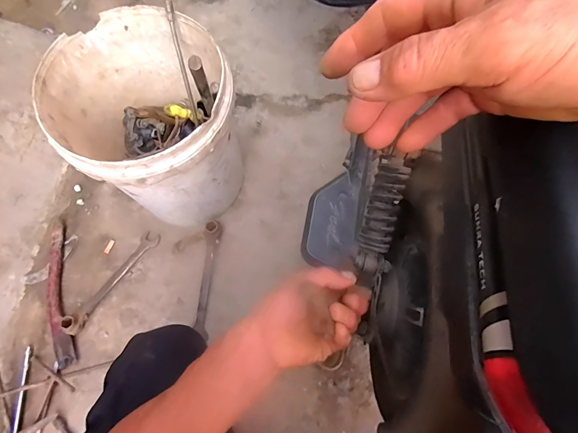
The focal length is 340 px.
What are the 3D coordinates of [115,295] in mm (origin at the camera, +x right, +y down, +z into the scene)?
(-404, 184, 762)

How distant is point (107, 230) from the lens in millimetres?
816

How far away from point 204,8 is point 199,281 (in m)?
0.852

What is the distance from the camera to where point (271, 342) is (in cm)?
31.1

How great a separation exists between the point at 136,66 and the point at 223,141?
261mm

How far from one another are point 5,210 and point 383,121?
0.921 meters

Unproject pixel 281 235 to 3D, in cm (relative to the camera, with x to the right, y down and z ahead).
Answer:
(-2.0, 4.6, 79.5)

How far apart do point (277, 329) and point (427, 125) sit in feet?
0.695

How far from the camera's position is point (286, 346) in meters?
0.314

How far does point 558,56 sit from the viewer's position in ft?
0.401

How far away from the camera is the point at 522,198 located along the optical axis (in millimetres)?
178

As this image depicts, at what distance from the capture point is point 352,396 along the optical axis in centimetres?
70.9

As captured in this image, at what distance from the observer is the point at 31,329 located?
0.728 meters

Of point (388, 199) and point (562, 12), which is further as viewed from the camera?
point (388, 199)

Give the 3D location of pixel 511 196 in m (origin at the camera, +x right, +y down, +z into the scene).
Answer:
(0.114, -0.010, 0.182)

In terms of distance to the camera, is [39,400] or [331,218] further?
[39,400]

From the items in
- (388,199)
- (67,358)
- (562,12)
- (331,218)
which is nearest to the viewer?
(562,12)

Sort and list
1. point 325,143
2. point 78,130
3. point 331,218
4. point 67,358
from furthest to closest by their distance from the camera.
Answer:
1. point 325,143
2. point 67,358
3. point 78,130
4. point 331,218

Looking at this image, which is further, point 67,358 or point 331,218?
point 67,358

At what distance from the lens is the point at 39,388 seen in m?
0.671

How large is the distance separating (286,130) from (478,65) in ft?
2.627

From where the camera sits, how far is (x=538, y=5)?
122 millimetres

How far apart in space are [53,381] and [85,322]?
0.126 m
